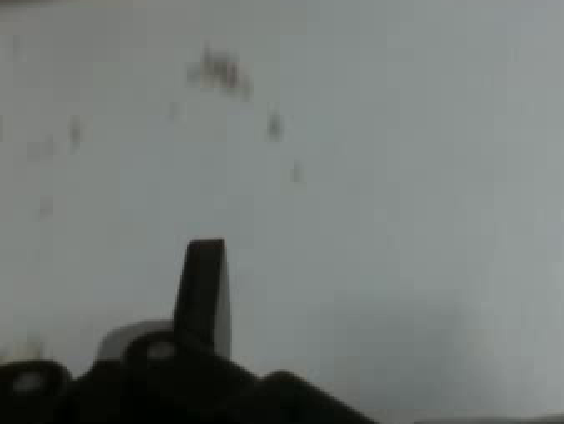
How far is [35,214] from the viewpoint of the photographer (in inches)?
12.13

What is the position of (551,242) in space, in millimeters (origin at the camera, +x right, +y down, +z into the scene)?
(80, 9, 304)

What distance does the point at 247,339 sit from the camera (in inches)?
11.85

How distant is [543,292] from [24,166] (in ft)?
0.529

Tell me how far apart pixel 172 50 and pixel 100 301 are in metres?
0.081

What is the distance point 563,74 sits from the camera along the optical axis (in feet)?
1.024

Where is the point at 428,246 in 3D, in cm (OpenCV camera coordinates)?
(4.4, 1.0, 30.4)

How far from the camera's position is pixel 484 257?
30.4 centimetres

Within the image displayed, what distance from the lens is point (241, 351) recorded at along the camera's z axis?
11.83 inches

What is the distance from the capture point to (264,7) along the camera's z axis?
317 millimetres

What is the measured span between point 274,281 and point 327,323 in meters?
0.020

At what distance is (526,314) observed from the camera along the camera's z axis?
0.301 metres

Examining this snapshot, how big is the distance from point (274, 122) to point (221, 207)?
3.1 cm

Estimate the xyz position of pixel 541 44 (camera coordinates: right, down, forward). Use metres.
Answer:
(0.081, -0.053, 0.314)

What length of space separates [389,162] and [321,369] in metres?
0.065

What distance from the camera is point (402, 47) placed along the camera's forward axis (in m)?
0.314

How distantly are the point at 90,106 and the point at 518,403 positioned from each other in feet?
0.511

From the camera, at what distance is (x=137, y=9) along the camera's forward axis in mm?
318
